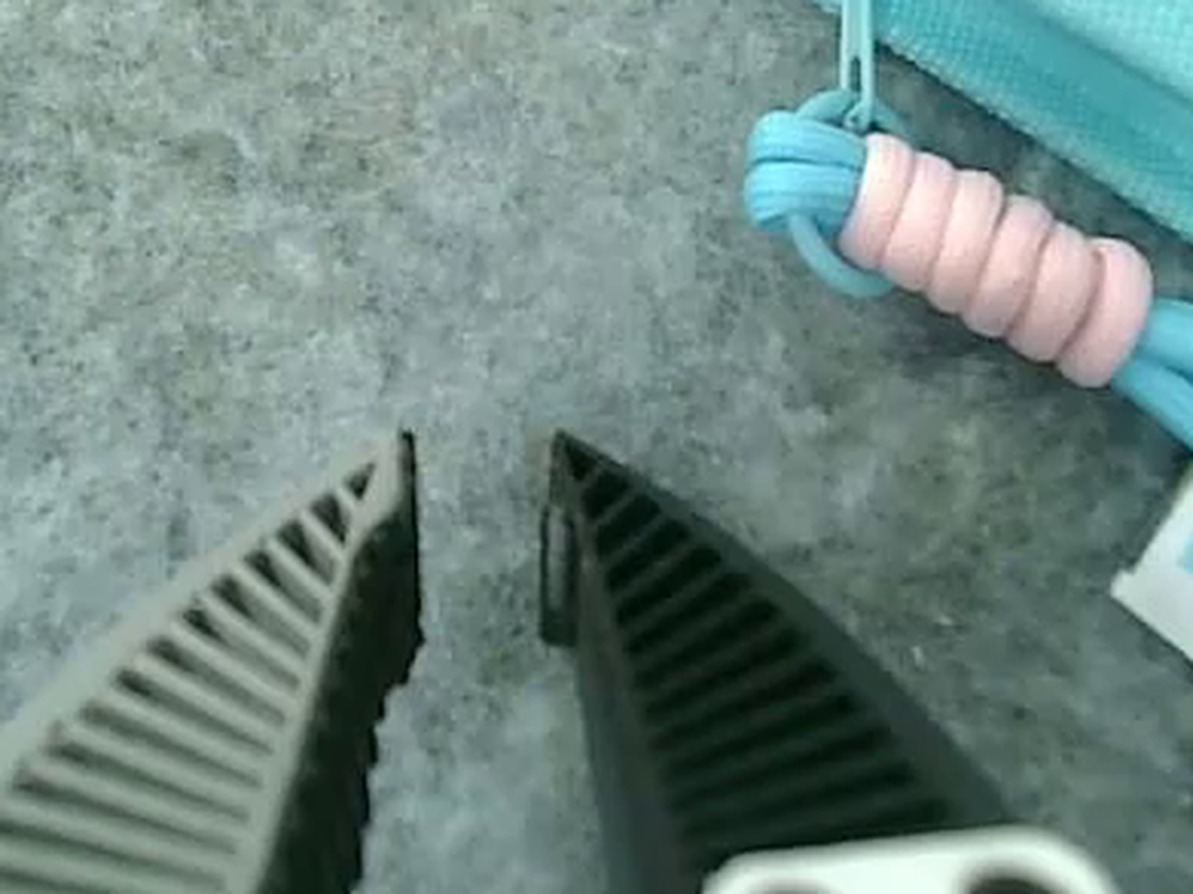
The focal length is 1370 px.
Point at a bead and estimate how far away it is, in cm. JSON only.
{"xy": [987, 248], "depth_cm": 13.9}
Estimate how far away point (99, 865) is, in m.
0.08
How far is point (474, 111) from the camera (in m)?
0.16
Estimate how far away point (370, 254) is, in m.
0.16
